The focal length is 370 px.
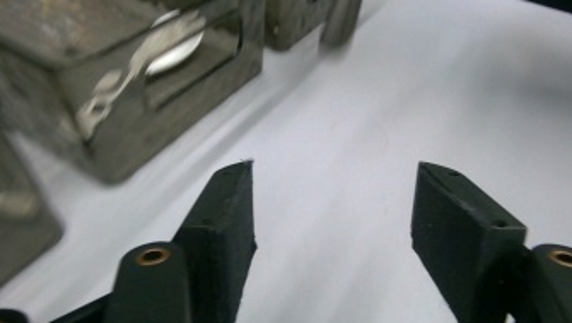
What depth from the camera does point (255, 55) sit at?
269mm

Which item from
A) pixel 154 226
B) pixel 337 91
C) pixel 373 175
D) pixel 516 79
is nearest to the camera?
pixel 154 226

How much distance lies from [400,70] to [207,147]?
0.18 m

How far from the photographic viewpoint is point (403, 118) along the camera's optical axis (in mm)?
265

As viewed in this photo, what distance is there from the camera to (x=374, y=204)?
0.691 feet

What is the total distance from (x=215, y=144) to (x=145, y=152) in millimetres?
42

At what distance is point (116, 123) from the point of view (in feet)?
0.61

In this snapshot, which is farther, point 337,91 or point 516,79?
point 516,79

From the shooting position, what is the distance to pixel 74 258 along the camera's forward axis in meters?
0.18

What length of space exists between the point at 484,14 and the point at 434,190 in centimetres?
40.1

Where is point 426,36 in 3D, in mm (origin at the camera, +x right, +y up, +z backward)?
(135, 120, -351)

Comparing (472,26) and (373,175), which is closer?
(373,175)

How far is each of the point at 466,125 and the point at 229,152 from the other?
173mm

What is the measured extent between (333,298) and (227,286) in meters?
0.11

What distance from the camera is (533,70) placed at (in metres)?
0.33

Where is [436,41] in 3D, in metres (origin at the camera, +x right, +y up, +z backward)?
(0.143, 0.114, -0.346)

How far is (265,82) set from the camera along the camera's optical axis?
0.924 ft

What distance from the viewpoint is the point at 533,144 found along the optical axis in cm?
25.8

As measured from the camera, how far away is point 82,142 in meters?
0.18

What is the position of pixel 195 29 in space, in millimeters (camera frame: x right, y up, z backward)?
(-48, 71, -202)

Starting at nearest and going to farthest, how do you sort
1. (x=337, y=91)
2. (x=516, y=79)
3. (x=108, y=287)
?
1. (x=108, y=287)
2. (x=337, y=91)
3. (x=516, y=79)

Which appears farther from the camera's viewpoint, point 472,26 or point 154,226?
point 472,26

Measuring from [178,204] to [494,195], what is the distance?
18.7 centimetres
